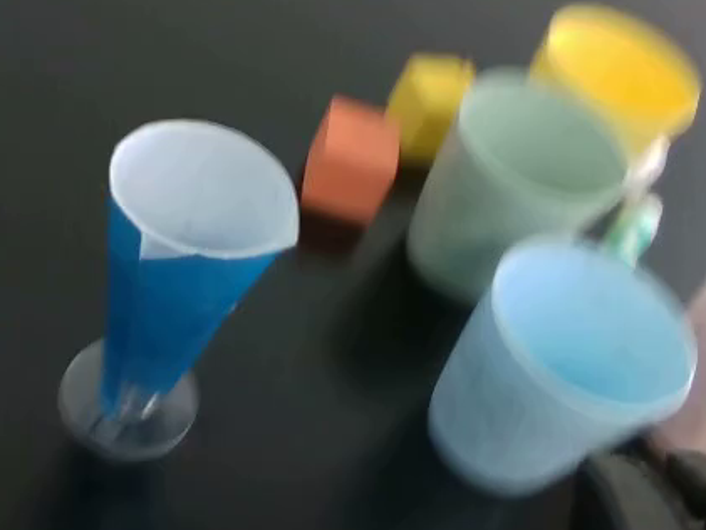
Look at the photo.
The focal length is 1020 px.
[request] After rotating the image 180 degrees, does the yellow block seen at (426, 93) appear to the left of the yellow cup seen at (609, 57)?
[reply] No
[request] If you sort the yellow block seen at (426, 93) and the yellow cup seen at (609, 57) by negative x ascending, which is at index 0, the yellow cup seen at (609, 57) or the yellow block seen at (426, 93)?
[reply] The yellow cup
[request] Imagine wiping the image blank with a sideways stroke beginning at the right border. Does the green cup seen at (532, 163) vanish ahead of the centre point?
[reply] Yes
